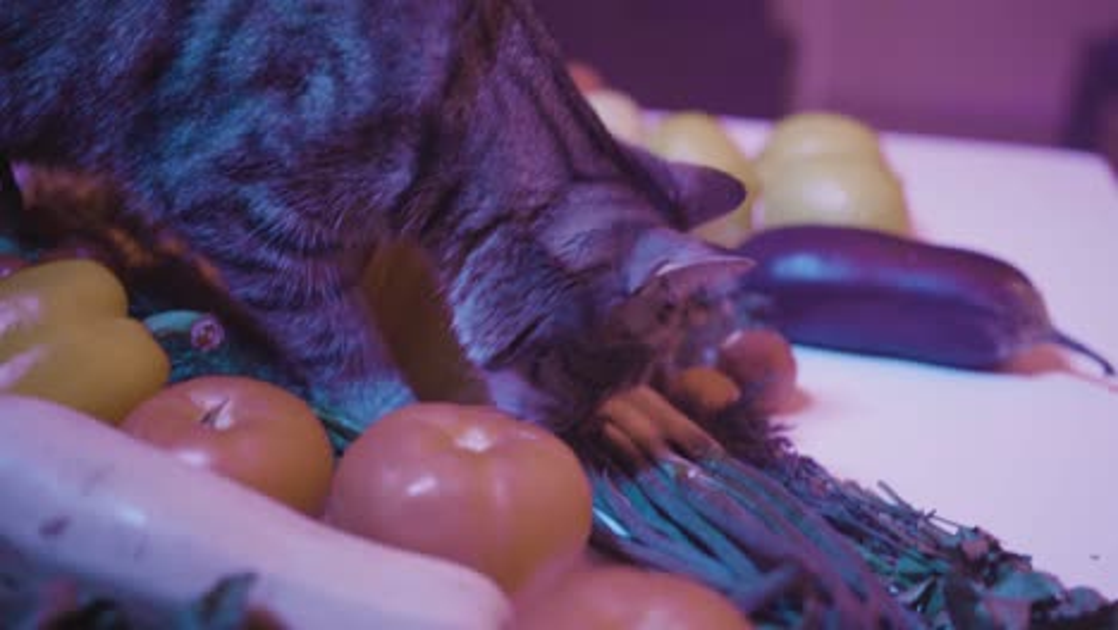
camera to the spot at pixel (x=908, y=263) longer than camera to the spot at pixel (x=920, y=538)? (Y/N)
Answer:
Y
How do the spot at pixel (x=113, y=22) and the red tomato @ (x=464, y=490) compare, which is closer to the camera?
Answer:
Should be the red tomato @ (x=464, y=490).
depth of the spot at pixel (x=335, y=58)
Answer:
70.1 centimeters.
